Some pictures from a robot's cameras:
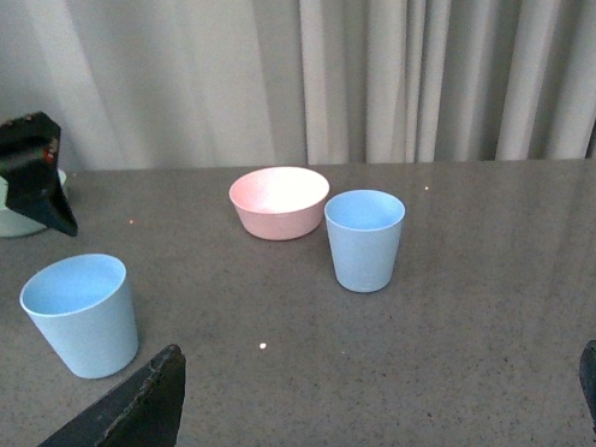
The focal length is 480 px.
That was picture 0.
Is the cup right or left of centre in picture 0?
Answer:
left
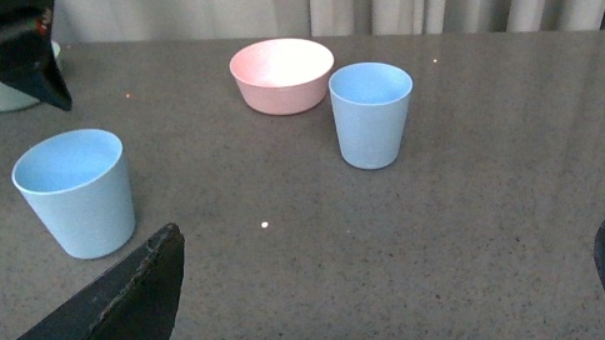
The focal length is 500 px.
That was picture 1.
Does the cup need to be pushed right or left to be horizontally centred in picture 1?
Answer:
right
